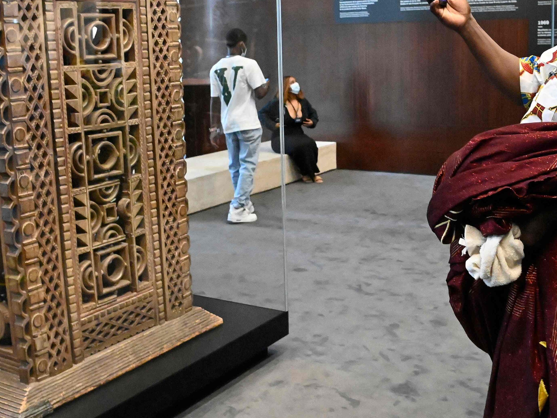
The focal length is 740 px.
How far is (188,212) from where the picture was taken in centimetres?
317

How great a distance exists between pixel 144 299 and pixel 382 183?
4933 mm

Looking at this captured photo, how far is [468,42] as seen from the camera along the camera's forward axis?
189 centimetres

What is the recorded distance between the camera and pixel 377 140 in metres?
8.19

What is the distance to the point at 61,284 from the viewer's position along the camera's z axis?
261 centimetres

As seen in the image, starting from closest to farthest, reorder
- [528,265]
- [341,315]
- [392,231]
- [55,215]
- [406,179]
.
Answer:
[528,265], [55,215], [341,315], [392,231], [406,179]

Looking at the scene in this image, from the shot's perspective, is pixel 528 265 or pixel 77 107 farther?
pixel 77 107

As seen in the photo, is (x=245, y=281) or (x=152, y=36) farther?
(x=245, y=281)

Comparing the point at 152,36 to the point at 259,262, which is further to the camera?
the point at 259,262

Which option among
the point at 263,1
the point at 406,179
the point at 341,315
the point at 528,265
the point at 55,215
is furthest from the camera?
the point at 406,179

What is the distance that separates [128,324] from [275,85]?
4.17ft

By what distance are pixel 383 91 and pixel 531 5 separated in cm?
177

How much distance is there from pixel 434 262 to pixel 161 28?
2742 mm

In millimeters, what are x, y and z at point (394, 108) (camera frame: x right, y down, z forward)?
(1260, -1094, 7997)

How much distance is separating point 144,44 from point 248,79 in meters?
0.64

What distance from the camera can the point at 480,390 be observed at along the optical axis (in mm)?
3093

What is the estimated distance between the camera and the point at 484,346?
70.4 inches

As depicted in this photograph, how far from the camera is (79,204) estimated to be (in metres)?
2.68

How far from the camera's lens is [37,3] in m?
2.41

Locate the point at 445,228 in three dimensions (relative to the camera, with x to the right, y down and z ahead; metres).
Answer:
(0.37, 0.04, 1.64)

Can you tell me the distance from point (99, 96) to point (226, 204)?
100 centimetres

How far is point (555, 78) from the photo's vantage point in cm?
160

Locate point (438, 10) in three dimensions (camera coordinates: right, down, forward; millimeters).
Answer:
(416, -518, 1909)
